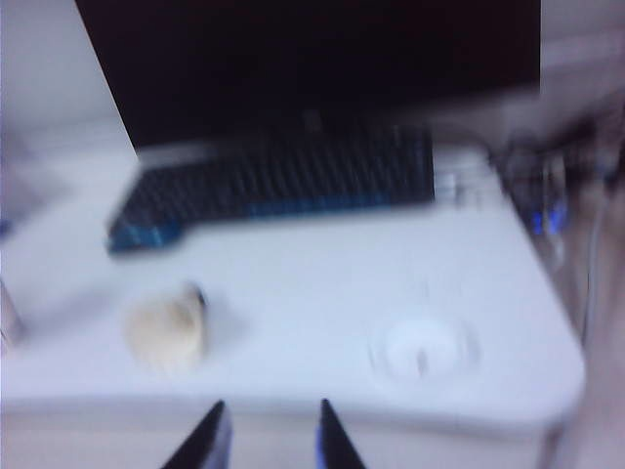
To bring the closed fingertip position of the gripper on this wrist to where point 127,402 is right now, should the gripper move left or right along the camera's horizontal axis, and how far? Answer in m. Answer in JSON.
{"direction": "left", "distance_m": 0.144}

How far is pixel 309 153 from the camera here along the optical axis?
2.007 feet

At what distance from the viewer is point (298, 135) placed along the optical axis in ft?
1.986

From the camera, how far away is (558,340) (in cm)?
31.6

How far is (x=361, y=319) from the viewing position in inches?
14.69

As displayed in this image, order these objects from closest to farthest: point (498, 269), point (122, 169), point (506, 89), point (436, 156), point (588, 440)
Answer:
1. point (588, 440)
2. point (498, 269)
3. point (506, 89)
4. point (436, 156)
5. point (122, 169)

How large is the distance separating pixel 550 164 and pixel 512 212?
0.456ft

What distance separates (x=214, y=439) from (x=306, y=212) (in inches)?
18.20

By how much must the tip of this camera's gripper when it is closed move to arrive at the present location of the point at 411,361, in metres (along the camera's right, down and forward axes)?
(0.077, 0.056, 0.228)

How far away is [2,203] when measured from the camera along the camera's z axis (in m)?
0.852

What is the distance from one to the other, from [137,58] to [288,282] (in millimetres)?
372

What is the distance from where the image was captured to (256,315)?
16.00 inches

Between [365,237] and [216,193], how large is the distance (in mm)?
228

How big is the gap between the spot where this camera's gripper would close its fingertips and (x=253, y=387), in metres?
0.252

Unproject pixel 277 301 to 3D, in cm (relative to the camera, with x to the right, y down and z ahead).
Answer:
(-3.8, 6.4, 41.8)

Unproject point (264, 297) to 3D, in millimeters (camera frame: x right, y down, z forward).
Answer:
(-52, 62, 426)

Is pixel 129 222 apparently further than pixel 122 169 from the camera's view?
No

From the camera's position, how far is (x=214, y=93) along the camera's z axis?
0.589m

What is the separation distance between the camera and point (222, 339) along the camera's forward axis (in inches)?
15.24

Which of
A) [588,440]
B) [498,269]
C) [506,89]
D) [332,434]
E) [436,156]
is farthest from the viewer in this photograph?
[436,156]

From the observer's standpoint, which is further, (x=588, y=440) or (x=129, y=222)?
(x=129, y=222)

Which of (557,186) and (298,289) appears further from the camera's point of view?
(557,186)

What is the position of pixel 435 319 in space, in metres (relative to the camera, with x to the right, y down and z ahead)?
(0.094, 0.069, 0.356)

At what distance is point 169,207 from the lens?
1.983ft

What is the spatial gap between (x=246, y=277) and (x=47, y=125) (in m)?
0.551

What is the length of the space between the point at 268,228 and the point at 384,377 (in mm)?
282

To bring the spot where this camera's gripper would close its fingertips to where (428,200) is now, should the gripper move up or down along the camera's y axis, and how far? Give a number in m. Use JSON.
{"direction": "up", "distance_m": 0.074}
